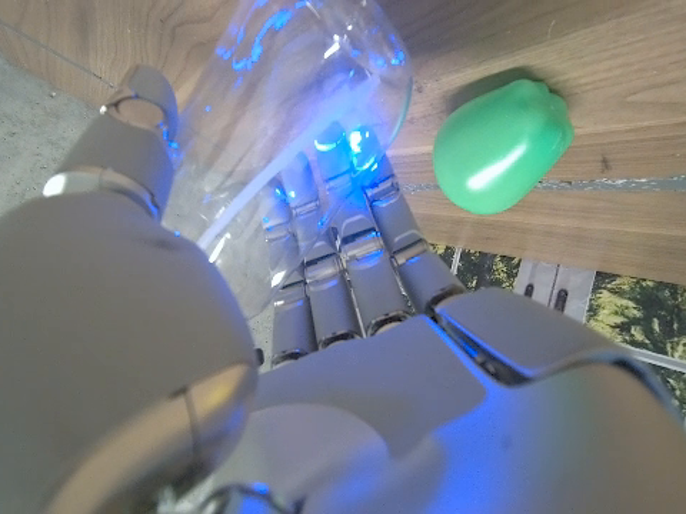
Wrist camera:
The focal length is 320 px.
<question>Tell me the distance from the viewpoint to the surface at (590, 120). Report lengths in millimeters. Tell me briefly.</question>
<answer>Estimated at 212 mm.</answer>
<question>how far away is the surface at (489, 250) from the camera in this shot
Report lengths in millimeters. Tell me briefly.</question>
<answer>It's 571 mm away.</answer>
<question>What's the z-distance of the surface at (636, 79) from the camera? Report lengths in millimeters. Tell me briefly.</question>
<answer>It's about 175 mm away.</answer>
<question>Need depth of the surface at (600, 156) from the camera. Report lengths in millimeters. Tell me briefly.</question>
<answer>Looks like 240 mm.</answer>
